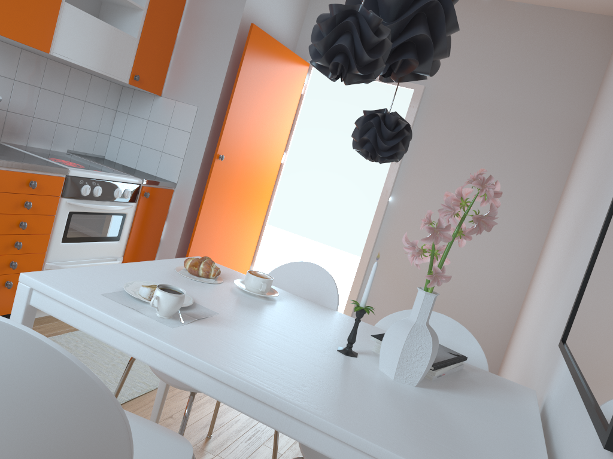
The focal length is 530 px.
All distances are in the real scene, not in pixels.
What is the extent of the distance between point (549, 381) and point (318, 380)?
0.85 metres

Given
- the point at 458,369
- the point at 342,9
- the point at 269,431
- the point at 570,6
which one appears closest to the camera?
the point at 342,9

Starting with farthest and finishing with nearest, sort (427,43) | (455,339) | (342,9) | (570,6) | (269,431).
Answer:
1. (570,6)
2. (269,431)
3. (455,339)
4. (427,43)
5. (342,9)

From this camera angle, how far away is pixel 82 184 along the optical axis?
2893mm

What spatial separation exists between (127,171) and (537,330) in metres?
2.58

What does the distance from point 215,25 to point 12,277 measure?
2059 millimetres

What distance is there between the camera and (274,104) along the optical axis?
3985mm

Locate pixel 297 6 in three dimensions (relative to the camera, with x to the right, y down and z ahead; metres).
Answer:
(0.05, -1.70, 4.16)

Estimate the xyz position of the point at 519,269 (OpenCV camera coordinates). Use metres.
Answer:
(1.60, 0.32, 3.71)

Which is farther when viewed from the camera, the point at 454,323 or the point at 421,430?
the point at 454,323

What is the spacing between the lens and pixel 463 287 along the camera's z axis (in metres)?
3.85

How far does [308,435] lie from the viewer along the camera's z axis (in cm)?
104

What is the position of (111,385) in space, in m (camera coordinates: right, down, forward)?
(-0.83, 0.75, 2.46)

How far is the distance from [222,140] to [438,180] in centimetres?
161

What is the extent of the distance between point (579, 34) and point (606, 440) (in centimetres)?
349

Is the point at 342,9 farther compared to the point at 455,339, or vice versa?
the point at 455,339

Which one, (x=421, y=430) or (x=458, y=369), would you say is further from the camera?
(x=458, y=369)

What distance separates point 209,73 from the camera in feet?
11.8

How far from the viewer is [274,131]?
13.5 feet

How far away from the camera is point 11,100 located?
311 centimetres

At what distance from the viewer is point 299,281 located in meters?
2.13

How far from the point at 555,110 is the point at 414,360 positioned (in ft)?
9.73

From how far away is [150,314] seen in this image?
1.31 m
